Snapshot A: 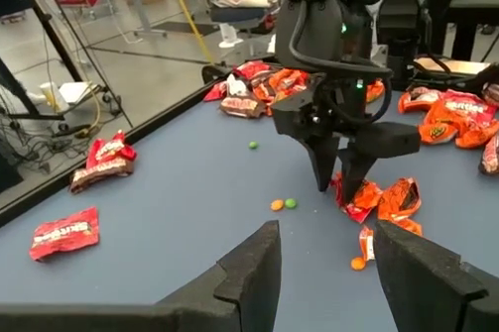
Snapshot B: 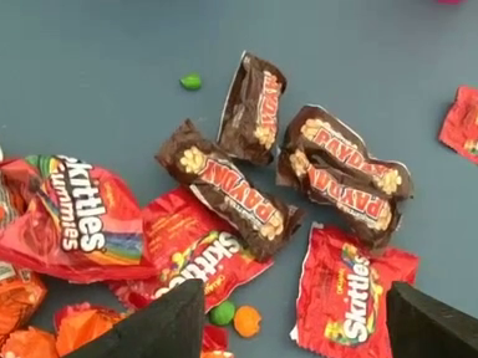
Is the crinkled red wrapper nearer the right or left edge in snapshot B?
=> Right
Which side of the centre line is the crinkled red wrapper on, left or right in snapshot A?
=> Left
